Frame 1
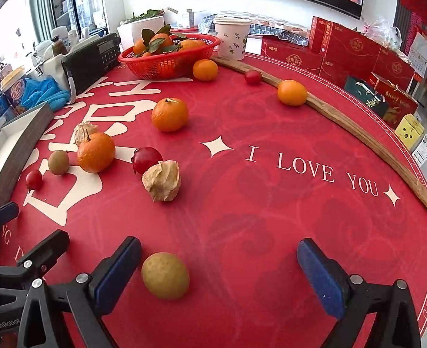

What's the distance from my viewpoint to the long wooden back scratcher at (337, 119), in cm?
18.4 cm

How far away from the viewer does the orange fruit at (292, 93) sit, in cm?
18.8 cm

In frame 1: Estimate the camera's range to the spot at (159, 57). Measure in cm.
20.1 cm

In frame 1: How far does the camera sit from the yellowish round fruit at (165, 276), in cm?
8.1 cm

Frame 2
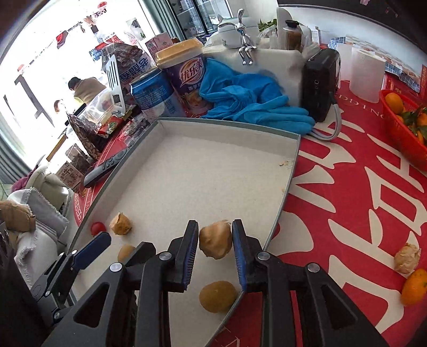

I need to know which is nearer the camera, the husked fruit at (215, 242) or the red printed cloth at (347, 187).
the husked fruit

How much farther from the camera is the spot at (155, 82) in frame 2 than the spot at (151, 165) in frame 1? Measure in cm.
7.4 cm

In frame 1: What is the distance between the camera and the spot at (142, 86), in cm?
25.1 cm

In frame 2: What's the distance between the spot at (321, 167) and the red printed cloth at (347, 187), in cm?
3.6 cm

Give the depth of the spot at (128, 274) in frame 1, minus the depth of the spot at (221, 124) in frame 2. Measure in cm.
-9.7 cm

